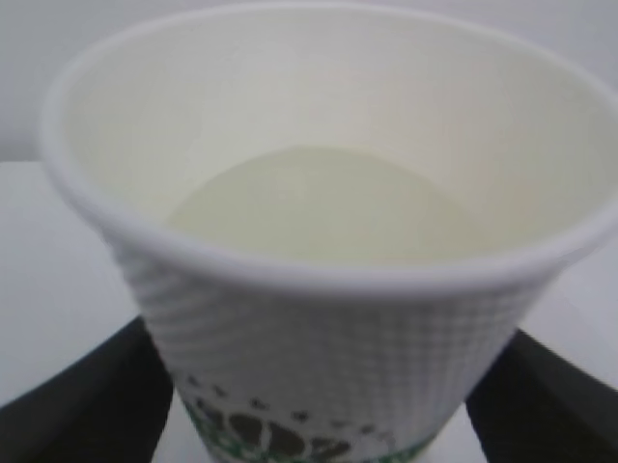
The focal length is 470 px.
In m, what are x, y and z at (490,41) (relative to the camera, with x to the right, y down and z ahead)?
(0.038, -0.036, 0.100)

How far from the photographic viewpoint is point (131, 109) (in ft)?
0.285

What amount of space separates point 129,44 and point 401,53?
0.059m

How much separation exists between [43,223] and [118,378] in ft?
0.568

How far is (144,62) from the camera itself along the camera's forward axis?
0.088 metres

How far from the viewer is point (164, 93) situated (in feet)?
0.308

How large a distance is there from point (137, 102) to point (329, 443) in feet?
0.220

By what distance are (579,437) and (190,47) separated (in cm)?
9.4

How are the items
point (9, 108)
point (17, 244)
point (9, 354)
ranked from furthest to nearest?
point (9, 108) > point (17, 244) > point (9, 354)

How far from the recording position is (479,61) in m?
0.101

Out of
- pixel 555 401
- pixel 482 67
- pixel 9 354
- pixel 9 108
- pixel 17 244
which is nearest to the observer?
pixel 555 401

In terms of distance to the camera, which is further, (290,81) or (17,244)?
(17,244)

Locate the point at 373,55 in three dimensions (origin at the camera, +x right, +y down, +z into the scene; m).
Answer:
(0.015, -0.038, 0.112)

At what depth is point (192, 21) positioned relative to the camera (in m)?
0.095

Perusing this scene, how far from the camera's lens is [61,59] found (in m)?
0.249

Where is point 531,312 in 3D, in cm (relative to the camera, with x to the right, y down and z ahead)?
(8.8, 3.8, 19.0)

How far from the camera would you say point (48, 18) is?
235 millimetres

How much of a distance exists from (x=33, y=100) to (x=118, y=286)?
13.6 cm

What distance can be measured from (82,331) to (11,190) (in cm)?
11.0

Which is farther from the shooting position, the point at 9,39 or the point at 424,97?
the point at 9,39

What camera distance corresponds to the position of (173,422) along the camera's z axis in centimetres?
14.9

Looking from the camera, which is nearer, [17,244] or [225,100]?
[225,100]

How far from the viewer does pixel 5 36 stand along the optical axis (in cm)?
23.8
